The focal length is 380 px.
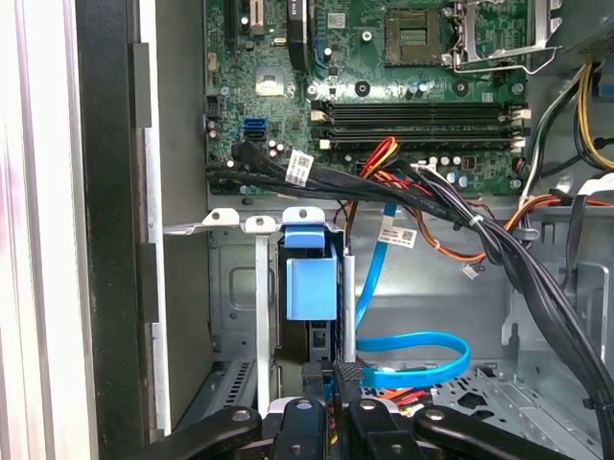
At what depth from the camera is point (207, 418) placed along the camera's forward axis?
0.341 feet

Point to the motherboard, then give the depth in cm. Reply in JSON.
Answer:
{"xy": [384, 86], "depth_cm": 29.0}

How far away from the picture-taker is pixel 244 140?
0.953 ft

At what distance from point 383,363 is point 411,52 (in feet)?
0.82

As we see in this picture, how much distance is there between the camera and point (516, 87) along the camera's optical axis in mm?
286

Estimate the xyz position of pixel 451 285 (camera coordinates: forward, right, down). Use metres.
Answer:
(0.316, 0.122, 0.042)

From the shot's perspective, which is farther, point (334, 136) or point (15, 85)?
point (334, 136)

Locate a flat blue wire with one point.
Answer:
(422, 376)

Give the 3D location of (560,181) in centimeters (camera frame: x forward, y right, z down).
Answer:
(30.1, 20.5, -4.2)

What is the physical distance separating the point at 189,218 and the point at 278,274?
109 millimetres

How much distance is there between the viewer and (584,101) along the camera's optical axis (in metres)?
0.27

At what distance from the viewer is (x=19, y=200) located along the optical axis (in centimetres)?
13.9

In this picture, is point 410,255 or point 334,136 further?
point 410,255

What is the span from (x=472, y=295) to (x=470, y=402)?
0.281ft

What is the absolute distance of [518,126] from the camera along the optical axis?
0.913 feet

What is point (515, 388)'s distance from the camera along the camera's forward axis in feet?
0.96

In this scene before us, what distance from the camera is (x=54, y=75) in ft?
0.45

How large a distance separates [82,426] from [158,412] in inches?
1.10

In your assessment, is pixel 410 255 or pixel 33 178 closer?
pixel 33 178

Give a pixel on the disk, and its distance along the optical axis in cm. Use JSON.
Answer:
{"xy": [312, 282], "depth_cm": 15.9}
